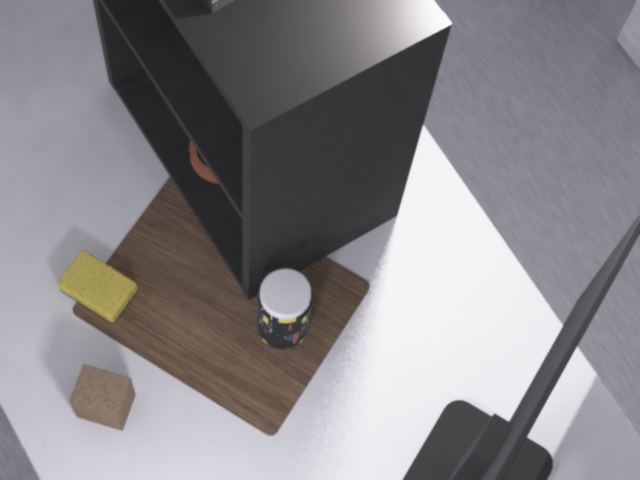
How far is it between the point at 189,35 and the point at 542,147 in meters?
1.73

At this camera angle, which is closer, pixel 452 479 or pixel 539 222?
pixel 452 479

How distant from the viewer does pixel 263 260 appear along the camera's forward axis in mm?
1724

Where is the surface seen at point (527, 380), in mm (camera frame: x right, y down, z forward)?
(295, 200, 1816)

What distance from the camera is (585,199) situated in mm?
2938

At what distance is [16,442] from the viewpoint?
2654 millimetres

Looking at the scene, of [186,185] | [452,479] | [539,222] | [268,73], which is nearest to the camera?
[268,73]

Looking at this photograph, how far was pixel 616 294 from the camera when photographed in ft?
9.36

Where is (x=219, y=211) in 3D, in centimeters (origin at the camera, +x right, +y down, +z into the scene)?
(-14.7, -4.2, 186.8)

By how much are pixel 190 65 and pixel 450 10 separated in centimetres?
156.3

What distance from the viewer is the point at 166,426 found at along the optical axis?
176.2 cm

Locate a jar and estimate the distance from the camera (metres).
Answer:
(284, 308), 1.684 metres

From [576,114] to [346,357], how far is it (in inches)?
55.58

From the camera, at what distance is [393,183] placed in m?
1.76

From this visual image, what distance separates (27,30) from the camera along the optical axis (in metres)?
1.99

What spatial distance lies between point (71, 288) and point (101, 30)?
366 mm

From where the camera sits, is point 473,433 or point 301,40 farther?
point 473,433

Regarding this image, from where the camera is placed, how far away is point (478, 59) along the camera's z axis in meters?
3.06
